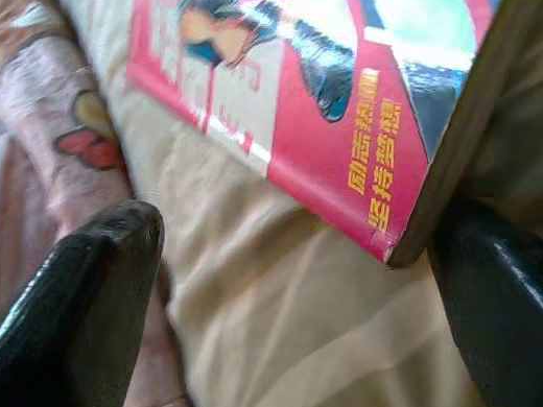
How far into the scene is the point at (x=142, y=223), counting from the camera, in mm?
86 mm
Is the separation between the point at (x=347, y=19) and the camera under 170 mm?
yes
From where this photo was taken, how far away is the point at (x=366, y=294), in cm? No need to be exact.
11 cm
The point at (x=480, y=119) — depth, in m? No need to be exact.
0.07 m
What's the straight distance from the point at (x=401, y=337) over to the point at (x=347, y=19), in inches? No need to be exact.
3 in
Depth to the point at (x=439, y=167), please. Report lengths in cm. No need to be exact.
8 cm
